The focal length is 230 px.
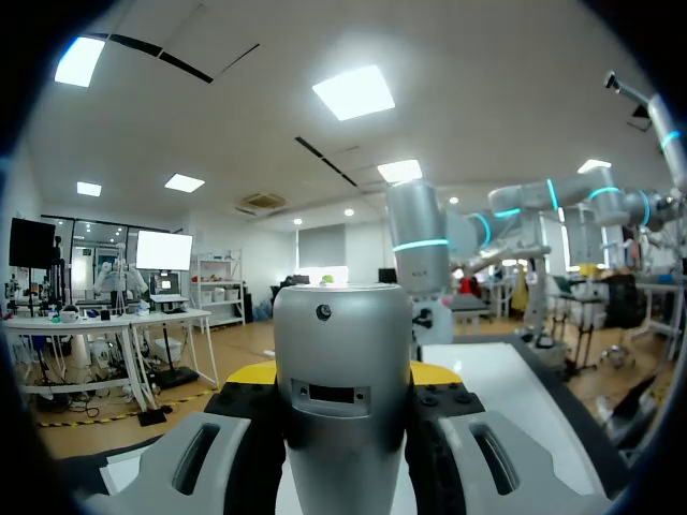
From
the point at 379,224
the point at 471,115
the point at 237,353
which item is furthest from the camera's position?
the point at 379,224

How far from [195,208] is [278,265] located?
2631mm

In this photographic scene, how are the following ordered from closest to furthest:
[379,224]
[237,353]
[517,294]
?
[237,353] → [517,294] → [379,224]

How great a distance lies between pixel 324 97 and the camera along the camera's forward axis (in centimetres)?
158.6

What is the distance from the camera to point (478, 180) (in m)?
3.405

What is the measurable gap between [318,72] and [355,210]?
361.2 cm

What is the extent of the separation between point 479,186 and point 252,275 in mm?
5327

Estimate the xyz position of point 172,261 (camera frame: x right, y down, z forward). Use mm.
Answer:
(-1707, -40, 1719)

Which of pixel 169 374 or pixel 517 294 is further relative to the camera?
pixel 517 294

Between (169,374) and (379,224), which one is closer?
(169,374)

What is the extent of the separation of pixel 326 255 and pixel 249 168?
3.122m

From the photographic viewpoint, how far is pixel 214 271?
4472 mm

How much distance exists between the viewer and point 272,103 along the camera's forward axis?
1.678 meters

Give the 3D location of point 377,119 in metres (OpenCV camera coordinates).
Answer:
(0.306, -1.563, 2.065)

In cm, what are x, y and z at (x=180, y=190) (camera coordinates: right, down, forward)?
(-298.7, -133.6, 308.0)

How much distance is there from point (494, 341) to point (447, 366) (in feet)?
0.920

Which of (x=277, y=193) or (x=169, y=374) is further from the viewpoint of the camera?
(x=277, y=193)

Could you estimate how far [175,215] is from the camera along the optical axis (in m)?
4.090

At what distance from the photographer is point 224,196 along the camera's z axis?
3727 millimetres

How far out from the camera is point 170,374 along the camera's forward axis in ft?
5.127

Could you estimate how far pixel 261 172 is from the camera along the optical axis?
3049mm

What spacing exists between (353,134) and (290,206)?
2.760 m

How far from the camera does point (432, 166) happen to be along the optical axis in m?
3.108
